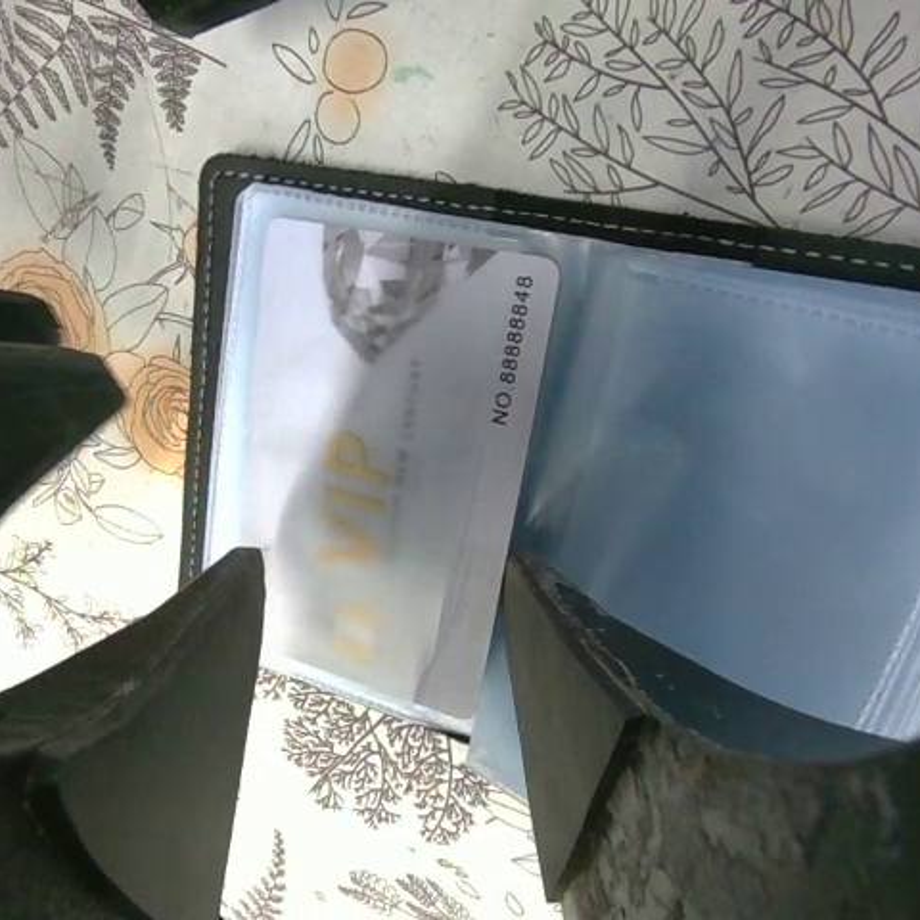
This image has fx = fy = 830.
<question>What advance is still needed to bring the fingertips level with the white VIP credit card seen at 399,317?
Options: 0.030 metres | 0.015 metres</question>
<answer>0.030 metres</answer>
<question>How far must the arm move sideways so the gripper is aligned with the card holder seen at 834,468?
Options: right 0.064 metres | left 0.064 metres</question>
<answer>right 0.064 metres</answer>
